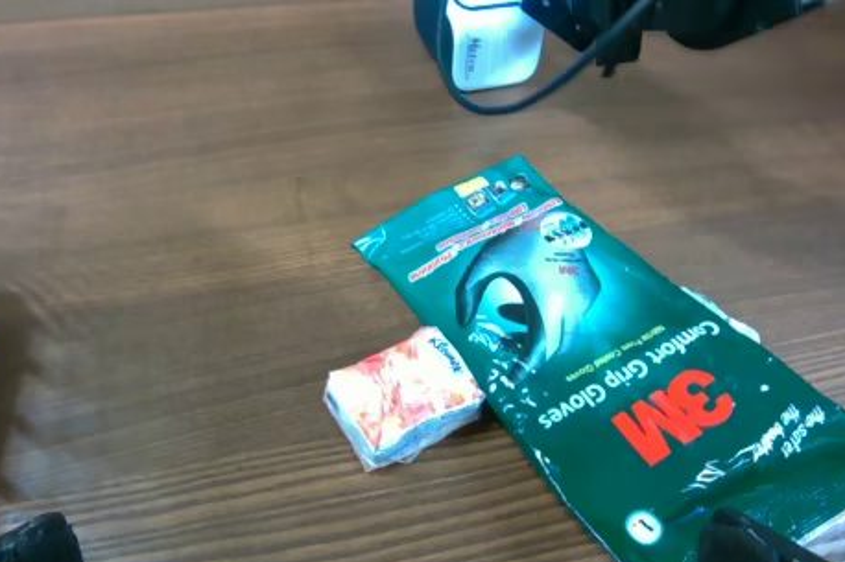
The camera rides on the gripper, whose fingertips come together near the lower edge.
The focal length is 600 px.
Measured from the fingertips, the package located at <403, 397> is 0.211 metres away.
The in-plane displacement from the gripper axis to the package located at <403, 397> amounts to 0.006 metres right and 0.092 metres down.
